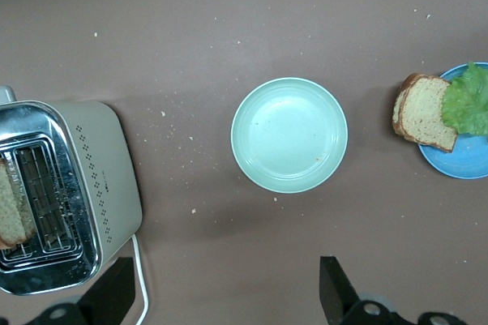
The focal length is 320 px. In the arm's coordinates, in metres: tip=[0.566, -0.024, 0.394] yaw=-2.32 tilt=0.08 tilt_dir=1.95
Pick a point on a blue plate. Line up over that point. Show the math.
Blue plate: pixel (289, 132)
Where the gripper would land: (249, 144)
Error right in the picture ≈ 0.070 m
Error up in the picture ≈ 0.019 m
Picture right, in the arm's axes = (cos(yaw), sin(yaw)) = (cos(-2.32), sin(-2.32)) = (-0.681, -0.732)
Picture up, in the arm's axes = (-sin(yaw), cos(yaw)) = (0.732, -0.681)
Move = error right × picture right + error up × picture up = 0.070 × (-0.681, -0.732) + 0.019 × (0.732, -0.681) = (-0.034, -0.064) m
Goal = tip + move = (0.566, -0.024) + (-0.034, -0.064) = (0.532, -0.088) m
Distance to move = √((-0.034)² + (-0.064)²) = 0.072 m
Lined up to begin with (within 0.02 m)? 0.072 ≥ 0.02, so no
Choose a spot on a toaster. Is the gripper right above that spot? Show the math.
Toaster: pixel (66, 151)
Where the gripper would land: (249, 144)
Error right in the picture ≈ -0.219 m
Error up in the picture ≈ 0.021 m (measured in the arm's xy plane; from this camera angle, the point appears below the landing spot)
Picture right, in the arm's axes = (cos(yaw), sin(yaw)) = (cos(-2.32), sin(-2.32)) = (-0.681, -0.732)
Picture up, in the arm's axes = (-sin(yaw), cos(yaw)) = (0.732, -0.681)
Move = error right × picture right + error up × picture up = -0.219 × (-0.681, -0.732) + 0.021 × (0.732, -0.681) = (0.165, 0.146) m
Goal = tip + move = (0.566, -0.024) + (0.165, 0.146) = (0.731, 0.122) m
Distance to move = √(0.165² + 0.146²) = 0.220 m
Lined up (within 0.02 m)? 0.220 ≥ 0.02, so no
